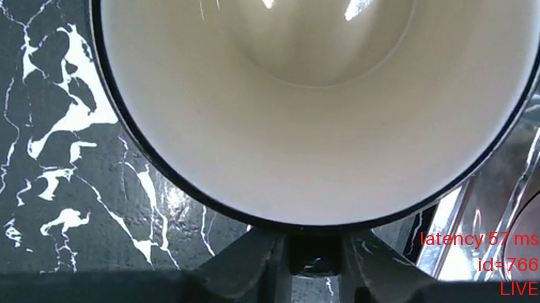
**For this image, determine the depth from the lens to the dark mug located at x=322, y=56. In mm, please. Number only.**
146

